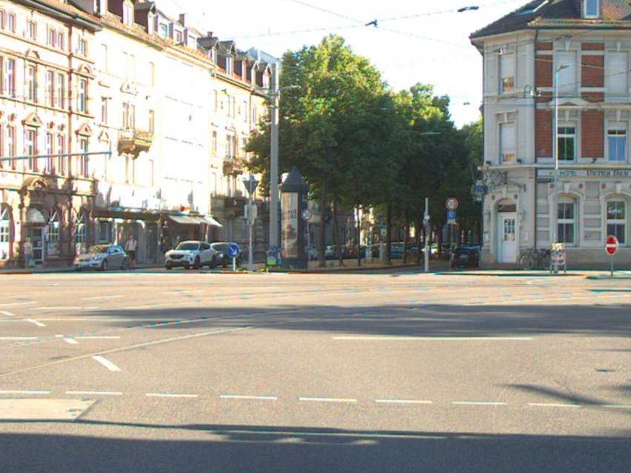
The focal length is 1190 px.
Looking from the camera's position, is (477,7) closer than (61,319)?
No

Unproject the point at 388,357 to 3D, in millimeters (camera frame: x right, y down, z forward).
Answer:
(879, 1383, 14362)

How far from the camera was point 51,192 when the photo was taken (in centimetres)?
7048

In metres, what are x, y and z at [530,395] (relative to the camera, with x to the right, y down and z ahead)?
(2.04, 1.44, 11.33)

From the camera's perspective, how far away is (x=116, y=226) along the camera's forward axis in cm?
7908

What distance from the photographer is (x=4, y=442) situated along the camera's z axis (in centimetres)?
807

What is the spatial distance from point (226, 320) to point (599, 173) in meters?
41.7

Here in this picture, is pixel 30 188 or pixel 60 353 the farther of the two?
pixel 30 188

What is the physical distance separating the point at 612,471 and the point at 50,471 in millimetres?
3641

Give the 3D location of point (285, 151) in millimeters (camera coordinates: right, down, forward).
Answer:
(-1743, -4651, 68666)

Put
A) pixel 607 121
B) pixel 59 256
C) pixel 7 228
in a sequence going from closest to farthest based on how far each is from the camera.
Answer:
pixel 607 121 < pixel 7 228 < pixel 59 256

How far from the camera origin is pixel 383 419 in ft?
31.7

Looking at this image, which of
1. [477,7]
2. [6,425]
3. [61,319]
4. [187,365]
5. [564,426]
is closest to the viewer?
[6,425]

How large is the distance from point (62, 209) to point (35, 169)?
154 inches

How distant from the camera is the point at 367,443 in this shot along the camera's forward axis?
8591mm

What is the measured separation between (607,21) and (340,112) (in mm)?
17478

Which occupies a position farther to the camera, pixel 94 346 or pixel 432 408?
pixel 94 346

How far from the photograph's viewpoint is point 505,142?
5955 cm

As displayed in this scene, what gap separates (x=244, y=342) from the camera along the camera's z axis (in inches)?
619

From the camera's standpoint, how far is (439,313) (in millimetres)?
21691

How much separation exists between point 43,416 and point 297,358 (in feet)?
17.1

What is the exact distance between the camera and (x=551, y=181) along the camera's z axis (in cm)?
5816

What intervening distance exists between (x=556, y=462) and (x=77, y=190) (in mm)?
67443
